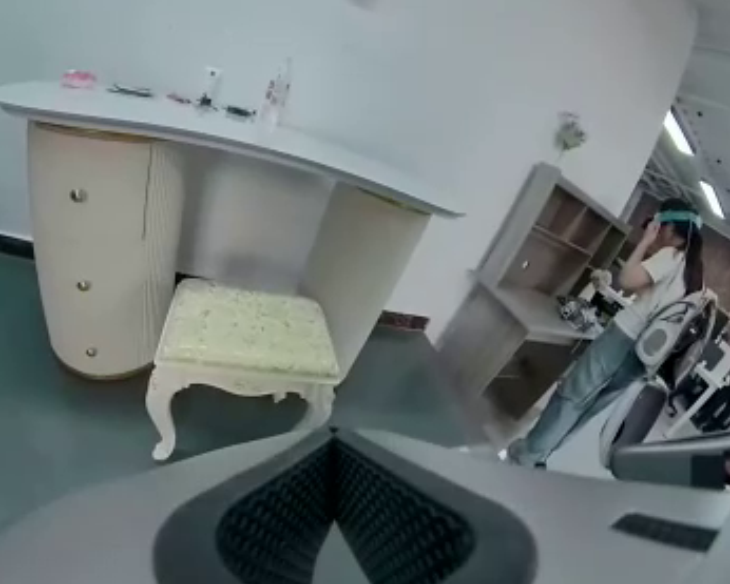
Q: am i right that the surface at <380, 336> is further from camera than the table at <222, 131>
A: yes
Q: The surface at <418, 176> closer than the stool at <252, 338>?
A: no
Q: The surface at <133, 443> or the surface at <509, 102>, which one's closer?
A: the surface at <133, 443>
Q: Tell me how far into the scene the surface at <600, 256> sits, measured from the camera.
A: 65.8 inches
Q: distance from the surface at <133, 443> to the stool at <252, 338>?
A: 18.3 inches
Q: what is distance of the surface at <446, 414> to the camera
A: 49.2 inches
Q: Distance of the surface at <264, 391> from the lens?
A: 22.6 inches
